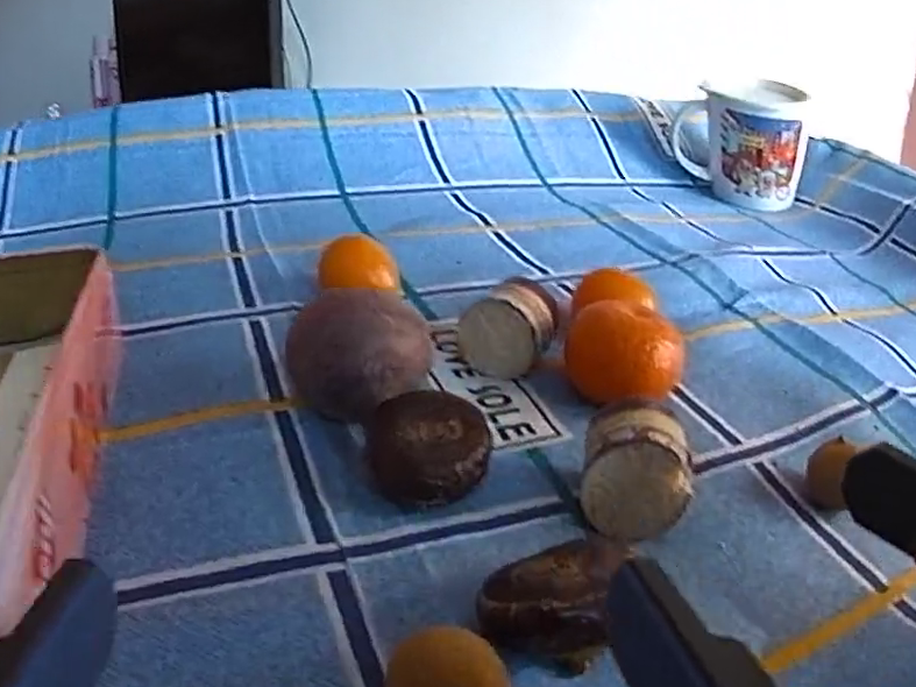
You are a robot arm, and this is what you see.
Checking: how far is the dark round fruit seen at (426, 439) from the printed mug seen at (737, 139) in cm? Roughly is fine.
Roughly 44 cm
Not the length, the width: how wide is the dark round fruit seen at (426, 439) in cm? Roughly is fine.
Roughly 4 cm
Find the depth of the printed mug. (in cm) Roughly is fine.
Roughly 48 cm
